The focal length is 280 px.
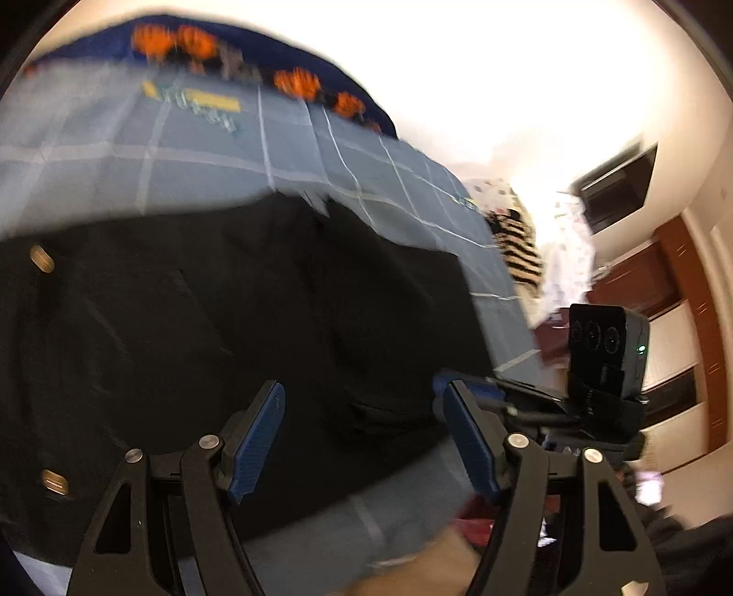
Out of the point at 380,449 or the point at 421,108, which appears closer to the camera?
the point at 380,449

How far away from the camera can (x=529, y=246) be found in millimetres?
817

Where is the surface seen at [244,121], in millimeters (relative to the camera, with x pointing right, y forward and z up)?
(-142, 256, 224)

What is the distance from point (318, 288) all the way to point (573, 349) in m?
0.209

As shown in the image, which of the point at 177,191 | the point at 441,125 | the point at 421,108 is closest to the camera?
the point at 177,191

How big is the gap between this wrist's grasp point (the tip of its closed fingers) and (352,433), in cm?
8.3

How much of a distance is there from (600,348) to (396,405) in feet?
0.554

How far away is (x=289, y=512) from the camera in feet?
0.459

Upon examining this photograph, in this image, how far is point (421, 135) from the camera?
0.694 meters

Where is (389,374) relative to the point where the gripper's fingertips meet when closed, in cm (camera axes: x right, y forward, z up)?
(2.2, 11.1, -2.0)

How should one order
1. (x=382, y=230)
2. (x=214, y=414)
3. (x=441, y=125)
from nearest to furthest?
(x=214, y=414) < (x=382, y=230) < (x=441, y=125)

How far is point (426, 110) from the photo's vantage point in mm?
602

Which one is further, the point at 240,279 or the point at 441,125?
the point at 441,125

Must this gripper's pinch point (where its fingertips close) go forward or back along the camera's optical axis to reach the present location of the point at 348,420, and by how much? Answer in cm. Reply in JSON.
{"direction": "forward", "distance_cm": 6.6}

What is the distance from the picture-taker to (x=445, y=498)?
0.732ft

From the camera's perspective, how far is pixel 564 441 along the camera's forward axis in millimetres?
111

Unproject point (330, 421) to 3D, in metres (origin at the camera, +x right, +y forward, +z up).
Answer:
(-0.024, 0.187, -0.077)

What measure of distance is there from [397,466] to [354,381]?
8.3cm

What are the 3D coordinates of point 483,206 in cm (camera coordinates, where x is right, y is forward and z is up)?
(42.0, 88.9, 37.1)

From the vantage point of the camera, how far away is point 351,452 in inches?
7.33

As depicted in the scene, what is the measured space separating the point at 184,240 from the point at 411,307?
226 mm

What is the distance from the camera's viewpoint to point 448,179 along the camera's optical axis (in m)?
0.609

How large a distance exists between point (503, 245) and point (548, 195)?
1.932 ft

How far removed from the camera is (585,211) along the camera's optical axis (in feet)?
3.725

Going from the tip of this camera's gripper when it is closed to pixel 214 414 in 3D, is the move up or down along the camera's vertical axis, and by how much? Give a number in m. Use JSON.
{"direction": "down", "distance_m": 0.024}

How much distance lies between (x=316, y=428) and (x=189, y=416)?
0.278 ft

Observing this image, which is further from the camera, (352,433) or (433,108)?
(433,108)
